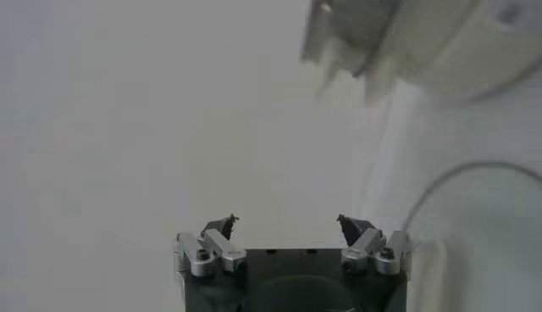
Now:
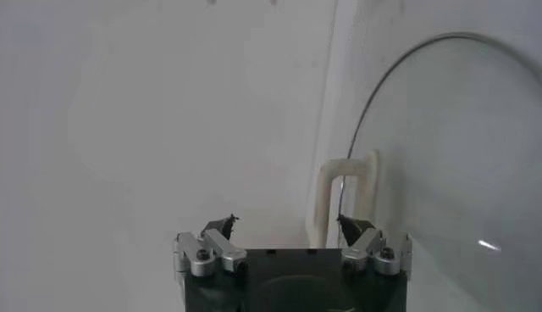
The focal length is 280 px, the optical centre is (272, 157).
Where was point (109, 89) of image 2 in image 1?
[199, 134]
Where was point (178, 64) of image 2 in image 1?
[260, 122]
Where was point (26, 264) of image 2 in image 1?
[94, 271]
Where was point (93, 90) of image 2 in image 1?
[186, 133]
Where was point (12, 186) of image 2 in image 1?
[102, 201]
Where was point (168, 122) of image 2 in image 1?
[241, 169]
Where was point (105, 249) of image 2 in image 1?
[161, 271]
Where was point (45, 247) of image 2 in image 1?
[112, 259]
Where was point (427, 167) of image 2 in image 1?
[497, 271]
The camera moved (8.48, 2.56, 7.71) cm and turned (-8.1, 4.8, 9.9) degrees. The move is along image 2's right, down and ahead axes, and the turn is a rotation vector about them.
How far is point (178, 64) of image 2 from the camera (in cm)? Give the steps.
In image 1: (260, 122)
Lens distortion: small
Corrected for the turn = (260, 122) rotated by (8.1, -4.8, -9.9) degrees = (226, 85)
Disparity in x = 226 − 178 = 48 px
Pixels from centre = 226 − 272 = -46 px
Depth = (focal length × move right − pixels from centre × move ahead) / disparity = (280 × 8.48 − (-46) × 7.71) / 48 = (2374.4 − (-354.66)) / 48 = 2729.06 / 48 = 56.9 cm
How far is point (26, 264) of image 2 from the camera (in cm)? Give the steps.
In image 1: (94, 271)
Lens distortion: small
Corrected for the turn = (94, 271) rotated by (8.1, -4.8, -9.9) degrees = (90, 262)
Disparity in x = 90 − 26 = 64 px
Pixels from centre = 90 − 272 = -182 px
Depth = (focal length × move right − pixels from centre × move ahead) / disparity = (280 × 8.48 − (-182) × 7.71) / 64 = (2374.4 − (-1403.22)) / 64 = 3777.62 / 64 = 59.0 cm
